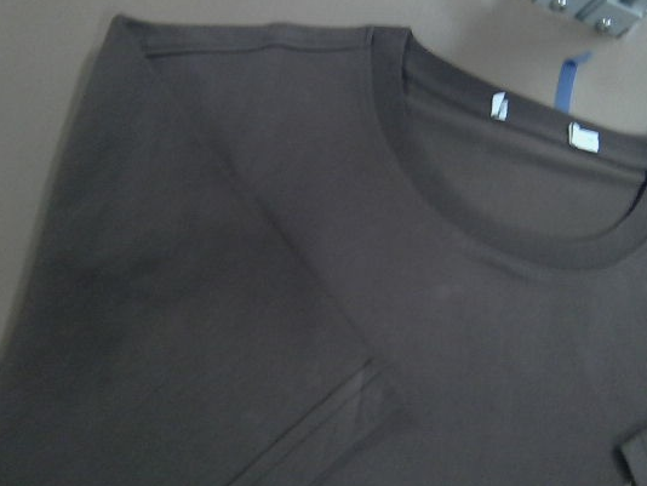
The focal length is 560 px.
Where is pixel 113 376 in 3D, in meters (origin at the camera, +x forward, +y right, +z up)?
(0.225, -0.083, -0.053)

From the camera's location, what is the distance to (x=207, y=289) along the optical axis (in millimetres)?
244

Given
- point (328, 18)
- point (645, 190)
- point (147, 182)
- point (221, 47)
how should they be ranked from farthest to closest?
1. point (645, 190)
2. point (328, 18)
3. point (221, 47)
4. point (147, 182)

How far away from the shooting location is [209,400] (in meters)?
0.23

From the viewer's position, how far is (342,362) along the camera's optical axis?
0.25 m

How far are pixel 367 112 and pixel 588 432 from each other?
19.3 cm

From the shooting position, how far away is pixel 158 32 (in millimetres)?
269

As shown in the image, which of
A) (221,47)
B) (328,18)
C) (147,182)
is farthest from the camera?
(328,18)

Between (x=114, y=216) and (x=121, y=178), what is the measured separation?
17 millimetres

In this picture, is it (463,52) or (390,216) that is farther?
(463,52)

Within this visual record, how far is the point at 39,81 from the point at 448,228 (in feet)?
0.67

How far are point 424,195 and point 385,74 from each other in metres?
0.07

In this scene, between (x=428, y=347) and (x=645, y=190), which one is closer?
(x=428, y=347)

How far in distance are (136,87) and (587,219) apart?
0.805ft

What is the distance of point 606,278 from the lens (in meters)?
0.30

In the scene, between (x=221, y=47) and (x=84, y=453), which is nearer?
(x=84, y=453)

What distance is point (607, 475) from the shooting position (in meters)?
0.27

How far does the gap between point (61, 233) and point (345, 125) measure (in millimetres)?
141

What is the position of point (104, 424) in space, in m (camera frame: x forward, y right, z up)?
(0.220, -0.085, -0.070)

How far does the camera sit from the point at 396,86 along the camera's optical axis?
29.8cm

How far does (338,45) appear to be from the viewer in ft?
0.97

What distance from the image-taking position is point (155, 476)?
0.22 m

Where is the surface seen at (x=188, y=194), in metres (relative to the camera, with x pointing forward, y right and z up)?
(0.252, -0.060, 0.022)
